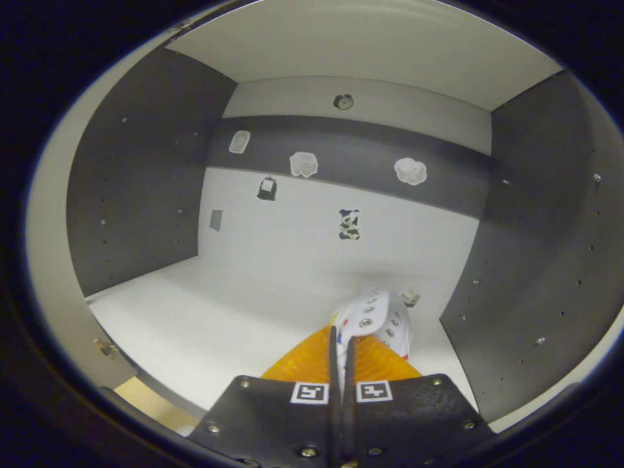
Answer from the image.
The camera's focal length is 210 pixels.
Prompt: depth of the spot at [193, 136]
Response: 29.1 cm

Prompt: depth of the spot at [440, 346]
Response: 21.7 cm

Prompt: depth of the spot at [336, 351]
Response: 10.4 cm

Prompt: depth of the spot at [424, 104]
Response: 23.7 cm

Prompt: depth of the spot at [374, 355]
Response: 9.5 cm

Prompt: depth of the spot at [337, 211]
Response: 30.8 cm

